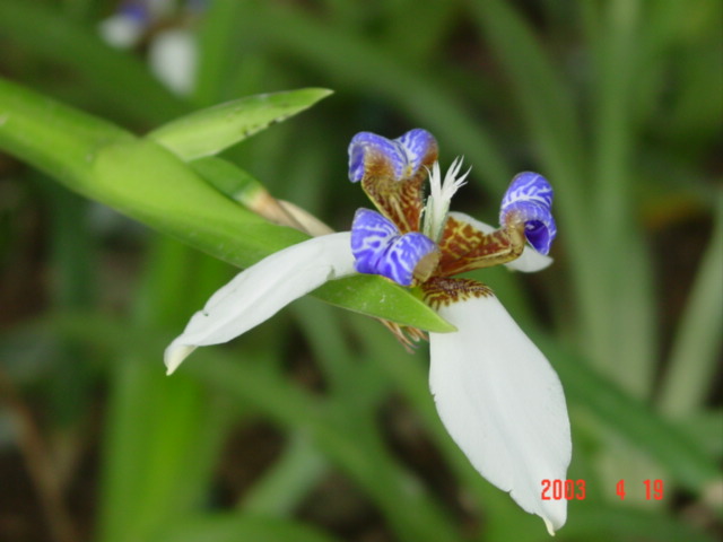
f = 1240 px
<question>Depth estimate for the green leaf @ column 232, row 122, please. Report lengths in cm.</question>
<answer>Close to 26.8 centimeters.</answer>
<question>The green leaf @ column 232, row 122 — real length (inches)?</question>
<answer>Roughly 1.6 inches.</answer>
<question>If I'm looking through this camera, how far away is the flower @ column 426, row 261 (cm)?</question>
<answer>Maybe 23.8 centimeters.</answer>
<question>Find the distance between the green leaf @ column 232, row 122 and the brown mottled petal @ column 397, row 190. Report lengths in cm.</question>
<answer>~3.9 centimeters</answer>
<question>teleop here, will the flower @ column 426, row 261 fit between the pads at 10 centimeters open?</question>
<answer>yes</answer>
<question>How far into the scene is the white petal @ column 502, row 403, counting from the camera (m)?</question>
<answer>0.226 meters, roughly.</answer>
